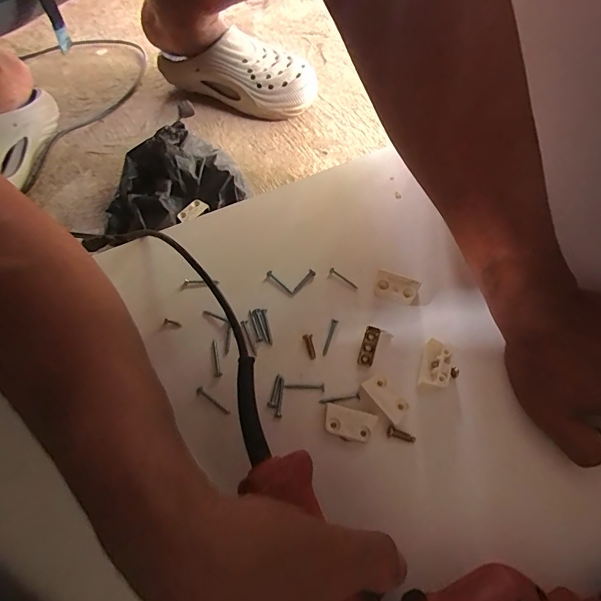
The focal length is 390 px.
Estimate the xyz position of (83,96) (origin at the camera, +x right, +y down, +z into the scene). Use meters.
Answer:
(-0.395, -0.373, 0.692)

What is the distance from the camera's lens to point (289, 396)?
30.8 centimetres

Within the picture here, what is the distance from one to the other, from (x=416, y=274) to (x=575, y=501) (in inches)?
7.85

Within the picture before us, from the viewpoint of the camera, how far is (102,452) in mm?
198

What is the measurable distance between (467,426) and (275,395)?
14.8 centimetres

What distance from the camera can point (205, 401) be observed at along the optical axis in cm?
30.7

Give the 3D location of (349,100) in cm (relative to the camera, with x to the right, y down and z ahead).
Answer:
(8.6, -34.8, 65.6)

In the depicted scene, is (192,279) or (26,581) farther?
(192,279)

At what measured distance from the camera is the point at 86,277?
0.277m

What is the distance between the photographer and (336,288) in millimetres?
350

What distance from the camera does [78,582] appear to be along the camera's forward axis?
0.265 metres

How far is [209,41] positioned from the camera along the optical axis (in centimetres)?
56.5

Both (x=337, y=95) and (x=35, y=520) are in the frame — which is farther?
(x=337, y=95)

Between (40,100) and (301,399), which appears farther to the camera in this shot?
(40,100)

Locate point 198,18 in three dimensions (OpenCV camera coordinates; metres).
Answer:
(-0.145, -0.404, 0.536)

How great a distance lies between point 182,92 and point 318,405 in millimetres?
616

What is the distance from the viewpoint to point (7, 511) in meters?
0.281

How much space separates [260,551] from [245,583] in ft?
0.043

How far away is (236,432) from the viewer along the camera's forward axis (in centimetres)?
29.9

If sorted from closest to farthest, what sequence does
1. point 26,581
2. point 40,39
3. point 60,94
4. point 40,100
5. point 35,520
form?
point 26,581 → point 35,520 → point 40,100 → point 60,94 → point 40,39

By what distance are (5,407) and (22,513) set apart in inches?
3.52

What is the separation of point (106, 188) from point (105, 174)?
3.2cm

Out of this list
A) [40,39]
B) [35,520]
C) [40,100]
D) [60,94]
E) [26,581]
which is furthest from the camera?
[40,39]
